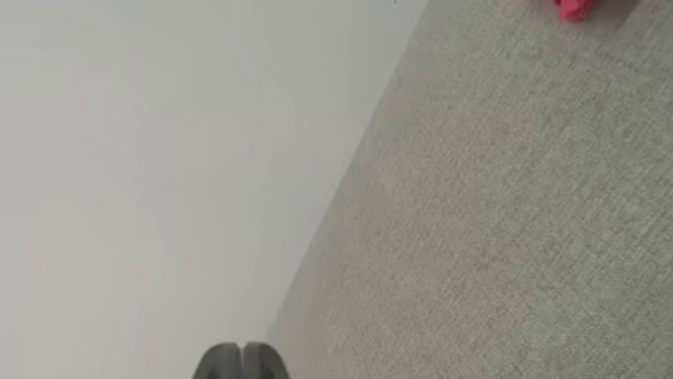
The distance between the lens and point column 621, row 344 is 17.4 cm.
The distance between the lens and point column 115, row 253 is 63.2 cm.
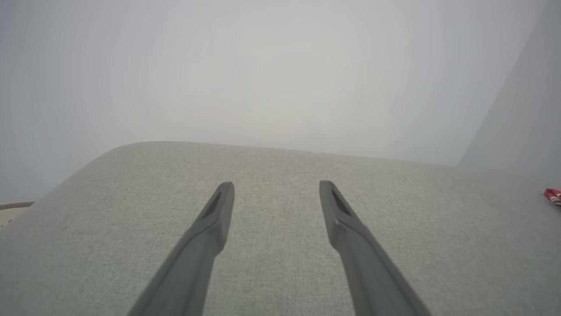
The distance between the lens and point column 61, row 132 is 60.7 cm.
The distance between the lens and point column 315, row 191 is 32.2 cm.
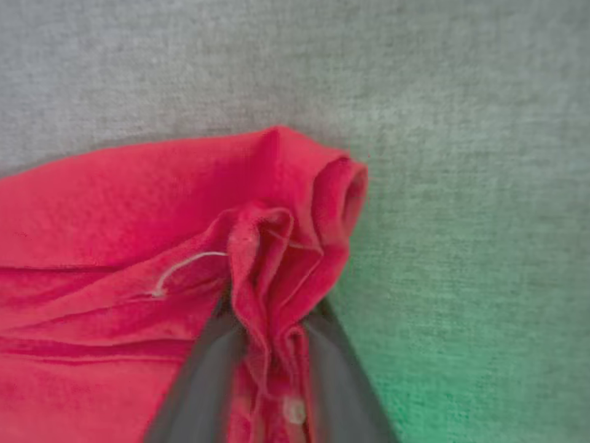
The distance between the lens and point column 340, row 230 is 7.7 cm.
The distance between the lens and point column 544, row 263 is 8.2 cm.
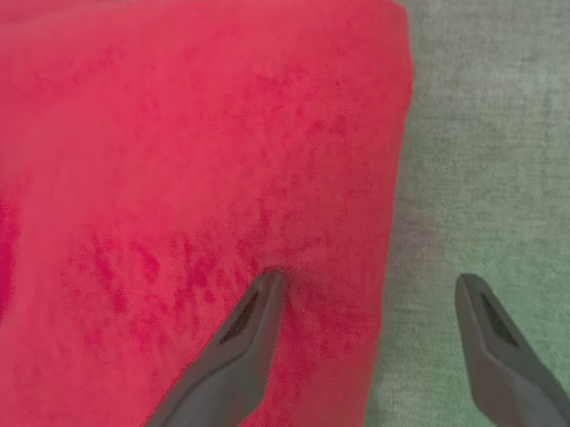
The distance between the lens and point column 437, row 361 is 11.6 cm.
The distance between the lens and point column 535, row 166 is 10.8 cm.
